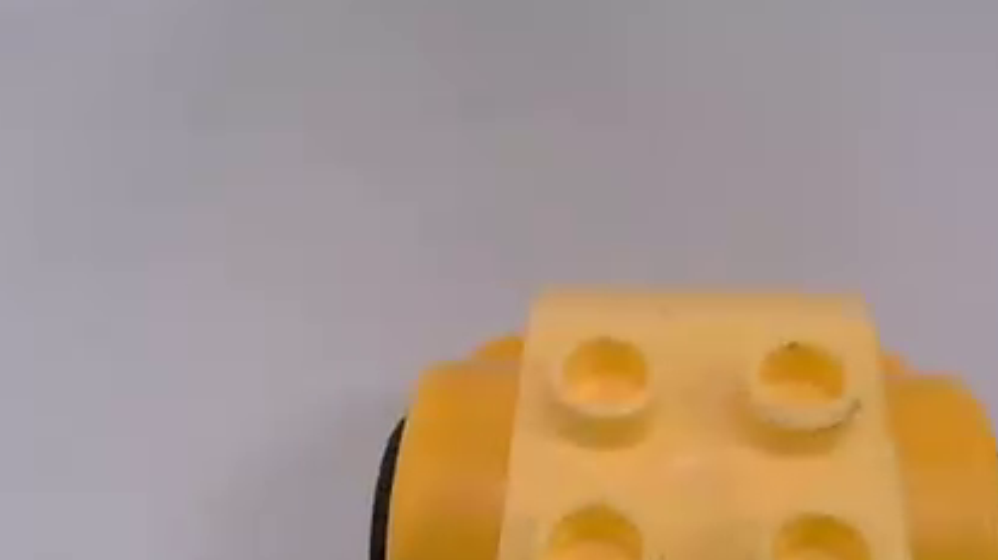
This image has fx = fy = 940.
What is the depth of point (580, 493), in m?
0.078
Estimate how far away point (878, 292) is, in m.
0.144
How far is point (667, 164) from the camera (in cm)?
16.3
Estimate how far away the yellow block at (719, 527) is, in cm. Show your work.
Actual span ≈ 3.3 cm
Edges: (502, 521), (904, 533)
Apparent span = √((904 − 502)² + (533 − 521)²) = 402 px
Distance = focal length × actual span / apparent span = 940 × 3.3 / 402 = 7.7 cm
